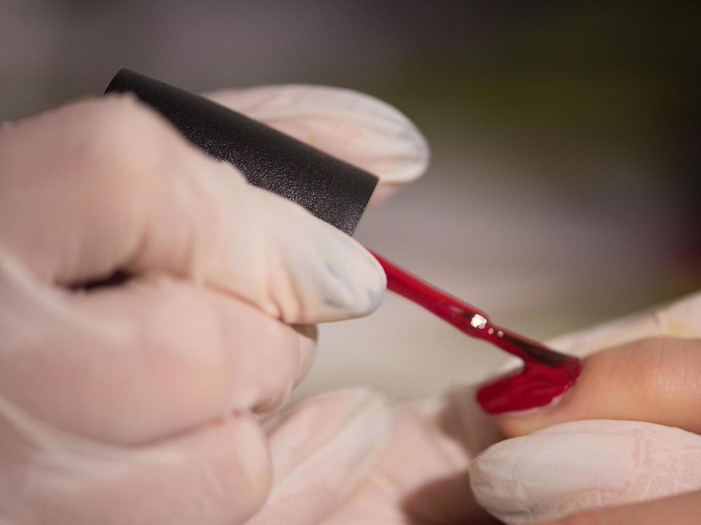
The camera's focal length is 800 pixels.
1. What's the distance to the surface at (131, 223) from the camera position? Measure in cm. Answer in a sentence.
The camera is separated from the surface at (131, 223) by 6.9cm.
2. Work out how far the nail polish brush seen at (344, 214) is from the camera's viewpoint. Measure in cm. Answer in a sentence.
Relative to the camera, the nail polish brush seen at (344, 214) sits at a depth of 8.6cm.
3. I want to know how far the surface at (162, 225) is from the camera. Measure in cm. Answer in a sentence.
The camera sees the surface at (162, 225) at a depth of 7.0cm.
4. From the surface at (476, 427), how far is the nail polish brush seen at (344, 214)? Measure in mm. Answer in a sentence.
The surface at (476, 427) and the nail polish brush seen at (344, 214) are 38mm apart.
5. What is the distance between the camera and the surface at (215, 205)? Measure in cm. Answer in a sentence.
The surface at (215, 205) is at a depth of 7.3cm.
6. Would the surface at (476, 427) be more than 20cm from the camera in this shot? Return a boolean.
false
